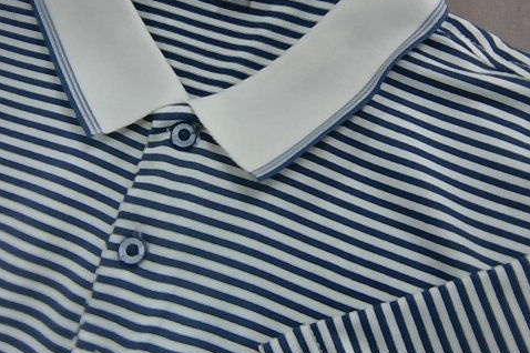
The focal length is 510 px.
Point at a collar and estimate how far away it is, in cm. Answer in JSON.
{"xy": [266, 118], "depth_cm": 21.3}
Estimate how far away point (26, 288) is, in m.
0.20
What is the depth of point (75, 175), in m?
0.21
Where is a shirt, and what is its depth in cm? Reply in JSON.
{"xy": [232, 164], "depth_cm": 21.3}
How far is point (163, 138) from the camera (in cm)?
21.6
